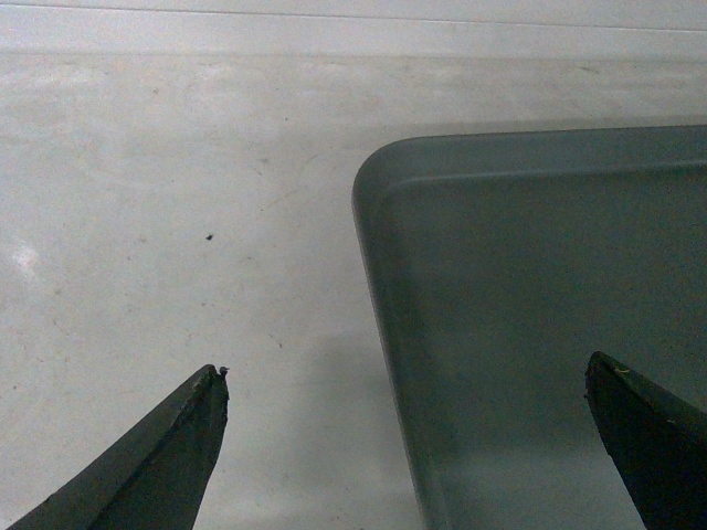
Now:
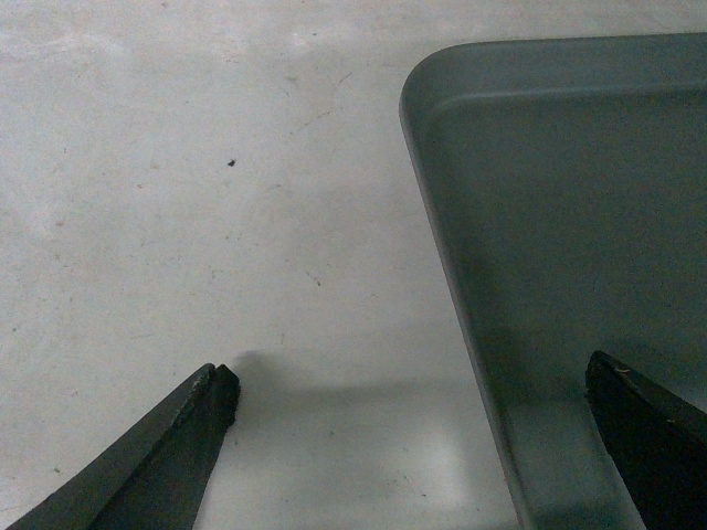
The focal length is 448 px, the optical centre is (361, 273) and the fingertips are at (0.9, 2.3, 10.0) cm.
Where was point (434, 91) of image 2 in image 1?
[384, 176]
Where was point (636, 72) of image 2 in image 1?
[548, 160]
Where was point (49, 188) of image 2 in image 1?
[49, 259]
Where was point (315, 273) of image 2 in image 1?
[277, 336]
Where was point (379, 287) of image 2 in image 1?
[331, 348]
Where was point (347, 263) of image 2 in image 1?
[305, 327]
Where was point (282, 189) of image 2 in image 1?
[252, 261]
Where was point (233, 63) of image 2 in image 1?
[214, 145]
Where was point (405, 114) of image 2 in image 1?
[357, 198]
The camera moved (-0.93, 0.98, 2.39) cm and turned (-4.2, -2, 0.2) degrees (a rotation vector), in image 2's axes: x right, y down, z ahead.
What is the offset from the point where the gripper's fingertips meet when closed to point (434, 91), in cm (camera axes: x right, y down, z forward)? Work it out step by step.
In image 1: (384, 176)
Lens distortion: small
Without the rotation = (384, 176) rotated by (4.2, 2, -0.2) degrees = (400, 141)
Parallax in y = 141 - 91 = 50 px
Pixels from centre = 141 - 273 = -132 px
Depth = (focal length * move down - pixels from centre * move ahead) / parallax = (448 * 0.98 - (-132) * 2.39) / 50 = (439.04 - (-315.48)) / 50 = 754.52 / 50 = 15.1 cm
Right of the camera = (x - centre x) * depth / focal length = (434 - 361) * 15.1 / 448 = 2.5 cm
Down from the camera = (y - centre y) * depth / focal length = (91 - 273) * 15.1 / 448 = -6.1 cm
From the fingertips = (right, down, depth) - fingertips = (2.5, -6.1, 15.1) - (0.9, 2.3, 10.0) = (1.6, -8.4, 5.1) cm
Is that point where the fingertips would close? no
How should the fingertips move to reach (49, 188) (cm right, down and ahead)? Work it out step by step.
In image 1: (49, 259)
Lens distortion: small
Without the rotation = (49, 259) rotated by (4.2, 2, -0.2) degrees = (70, 228)
Parallax in y = 228 - 188 = 40 px
Pixels from centre = 228 - 273 = -45 px
Depth = (focal length * move down - pixels from centre * move ahead) / parallax = (448 * 0.98 - (-45) * 2.39) / 40 = (439.04 - (-107.55)) / 40 = 546.59 / 40 = 13.7 cm
Right of the camera = (x - centre x) * depth / focal length = (49 - 361) * 13.7 / 448 = -9.5 cm
Down from the camera = (y - centre y) * depth / focal length = (188 - 273) * 13.7 / 448 = -2.6 cm
From the fingertips = (right, down, depth) - fingertips = (-9.5, -2.6, 13.7) - (0.9, 2.3, 10.0) = (-10.4, -4.9, 3.7) cm
Is that point where the fingertips would close? no
